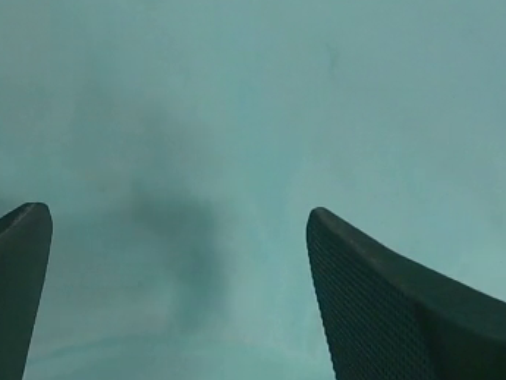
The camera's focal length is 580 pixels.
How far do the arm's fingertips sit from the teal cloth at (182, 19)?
~7.1 cm.

